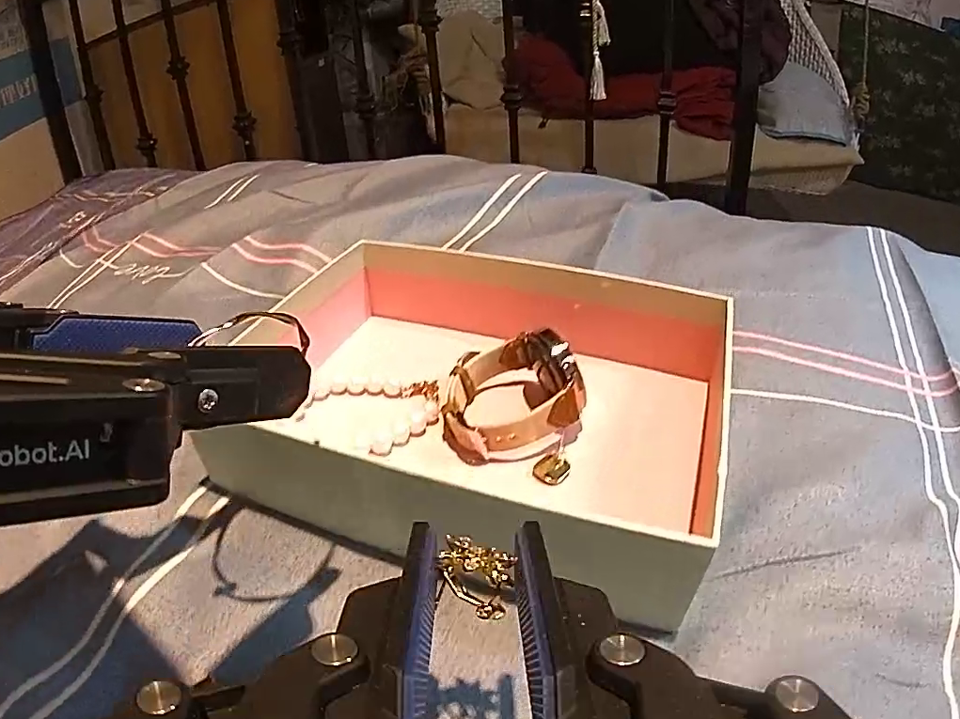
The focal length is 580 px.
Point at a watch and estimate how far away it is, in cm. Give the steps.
Position in the image: (538, 349)
Opposite edges: (443, 418), (578, 370)
Size in pixels = √((578 − 443)² + (418 − 370)²) = 143 px
Real size ≈ 5.9 cm
Distance from the camera = focal length × real size / size in pixels = 580 × 5.9 / 143 = 23.9 cm
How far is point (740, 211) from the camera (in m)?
0.79
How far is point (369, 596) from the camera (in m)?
0.09
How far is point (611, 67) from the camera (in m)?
1.20
